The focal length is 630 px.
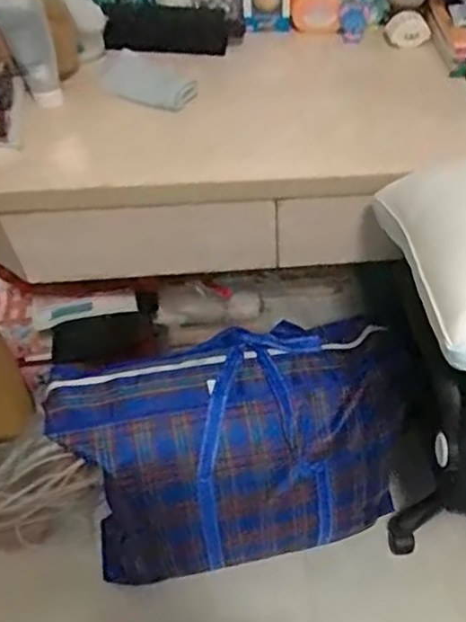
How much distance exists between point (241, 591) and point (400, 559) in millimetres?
340

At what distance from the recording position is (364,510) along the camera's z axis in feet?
3.846

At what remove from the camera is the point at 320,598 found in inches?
49.09

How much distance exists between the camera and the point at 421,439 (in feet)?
3.722

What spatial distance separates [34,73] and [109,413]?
0.504m

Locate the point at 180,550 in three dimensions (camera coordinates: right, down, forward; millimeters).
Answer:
(-92, 436, 1120)

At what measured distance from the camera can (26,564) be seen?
4.379ft

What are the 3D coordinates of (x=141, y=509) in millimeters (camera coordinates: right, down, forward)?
(-150, 342, 1075)

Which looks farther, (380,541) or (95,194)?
(380,541)

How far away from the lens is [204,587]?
1269 mm

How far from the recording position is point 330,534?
1.175 metres

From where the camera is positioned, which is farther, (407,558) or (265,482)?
(407,558)

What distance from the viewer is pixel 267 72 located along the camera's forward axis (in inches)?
43.31

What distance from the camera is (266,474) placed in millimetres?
1063

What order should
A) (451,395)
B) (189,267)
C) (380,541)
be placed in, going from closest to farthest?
(451,395), (189,267), (380,541)

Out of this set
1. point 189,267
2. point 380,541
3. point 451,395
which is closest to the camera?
point 451,395

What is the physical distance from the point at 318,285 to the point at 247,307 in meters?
0.154

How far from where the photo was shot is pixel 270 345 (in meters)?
1.147

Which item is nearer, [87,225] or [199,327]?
[87,225]

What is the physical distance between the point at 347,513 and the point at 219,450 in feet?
0.987

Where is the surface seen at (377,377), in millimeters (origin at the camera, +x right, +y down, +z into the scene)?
(260, 124, 1098)

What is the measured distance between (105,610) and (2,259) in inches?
28.36

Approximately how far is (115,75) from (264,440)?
0.615 metres
